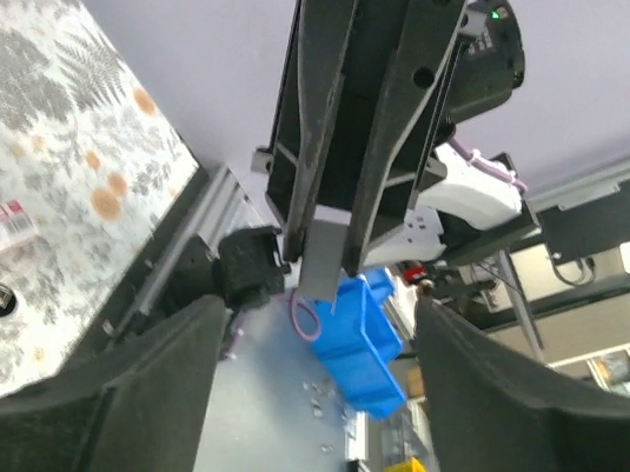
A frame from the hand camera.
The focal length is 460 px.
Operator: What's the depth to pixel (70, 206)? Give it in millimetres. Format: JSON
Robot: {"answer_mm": 480}
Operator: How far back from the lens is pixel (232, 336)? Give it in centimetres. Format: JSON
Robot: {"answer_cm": 63.9}
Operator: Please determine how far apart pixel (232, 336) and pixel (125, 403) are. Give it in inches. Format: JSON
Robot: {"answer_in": 22.6}
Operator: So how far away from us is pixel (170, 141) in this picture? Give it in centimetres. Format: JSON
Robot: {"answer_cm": 69.9}
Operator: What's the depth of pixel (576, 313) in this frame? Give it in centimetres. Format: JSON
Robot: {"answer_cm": 359.1}
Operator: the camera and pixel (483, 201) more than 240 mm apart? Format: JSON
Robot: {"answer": true}
